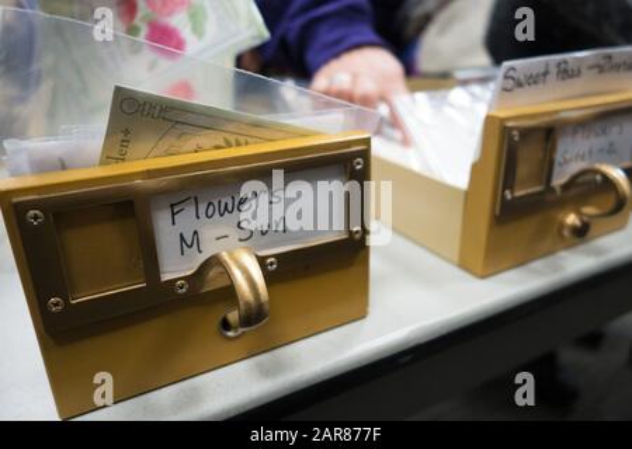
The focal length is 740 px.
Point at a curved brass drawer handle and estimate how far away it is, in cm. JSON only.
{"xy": [243, 289], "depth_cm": 26.3}
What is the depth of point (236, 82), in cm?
29.1
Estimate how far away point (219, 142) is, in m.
0.283
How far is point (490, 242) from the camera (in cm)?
34.7
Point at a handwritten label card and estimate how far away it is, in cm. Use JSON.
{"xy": [233, 215], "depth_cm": 28.5}
